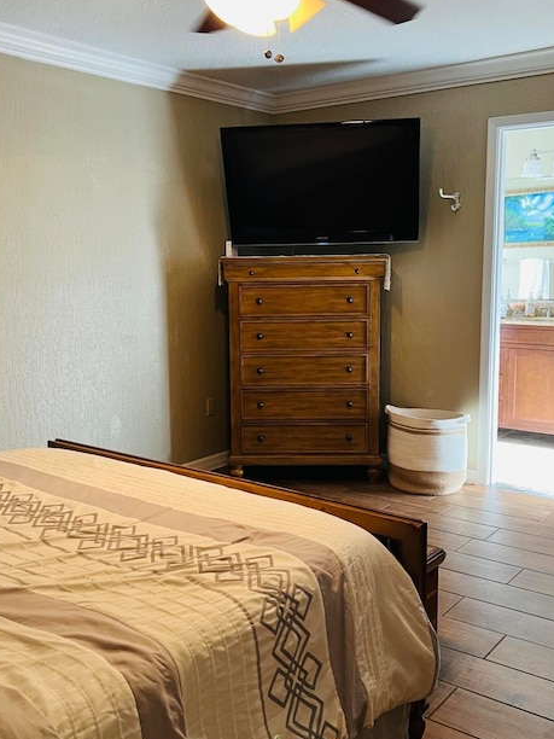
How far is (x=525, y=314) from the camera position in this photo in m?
6.08

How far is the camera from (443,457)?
4.26 m

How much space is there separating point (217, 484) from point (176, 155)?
2.73 metres

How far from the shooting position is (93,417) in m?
4.00

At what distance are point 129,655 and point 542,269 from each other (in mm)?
5612

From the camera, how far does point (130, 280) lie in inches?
163

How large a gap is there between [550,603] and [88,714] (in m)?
2.29

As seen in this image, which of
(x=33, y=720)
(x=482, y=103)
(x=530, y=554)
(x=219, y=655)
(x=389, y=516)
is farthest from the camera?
(x=482, y=103)

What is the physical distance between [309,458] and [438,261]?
144 cm

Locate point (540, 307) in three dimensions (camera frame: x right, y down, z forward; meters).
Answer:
(2.16, -0.51, 6.03)

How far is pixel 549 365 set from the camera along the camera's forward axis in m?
5.47

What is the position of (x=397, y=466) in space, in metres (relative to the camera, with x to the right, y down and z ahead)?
(0.72, 0.58, 4.42)

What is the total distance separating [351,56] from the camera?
155 inches

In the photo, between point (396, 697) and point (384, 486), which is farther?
point (384, 486)

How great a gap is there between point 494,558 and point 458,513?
0.62 m

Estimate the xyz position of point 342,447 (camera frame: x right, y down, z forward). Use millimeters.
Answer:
(397, 472, 4488)

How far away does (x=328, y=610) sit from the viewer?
158 cm

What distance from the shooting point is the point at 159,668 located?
48.6 inches

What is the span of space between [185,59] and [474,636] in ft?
10.4

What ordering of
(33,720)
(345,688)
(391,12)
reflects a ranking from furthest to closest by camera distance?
(391,12), (345,688), (33,720)

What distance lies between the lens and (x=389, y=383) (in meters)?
4.83

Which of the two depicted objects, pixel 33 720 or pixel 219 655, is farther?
pixel 219 655

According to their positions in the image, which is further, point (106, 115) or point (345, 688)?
point (106, 115)
